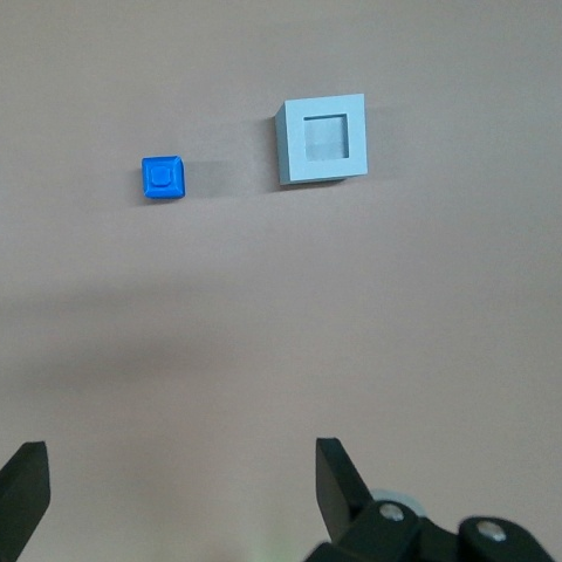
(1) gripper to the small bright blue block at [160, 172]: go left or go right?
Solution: It's left for the small bright blue block at [160, 172].
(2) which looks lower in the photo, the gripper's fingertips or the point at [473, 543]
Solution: The point at [473, 543] is lower in the photo.
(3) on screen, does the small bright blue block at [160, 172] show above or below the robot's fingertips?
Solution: In the 2D image, the small bright blue block at [160, 172] is above the robot's fingertips.
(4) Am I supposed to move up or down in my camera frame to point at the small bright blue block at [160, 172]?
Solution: Camera frame says up.
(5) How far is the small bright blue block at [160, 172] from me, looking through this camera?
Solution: Close to 520 mm.
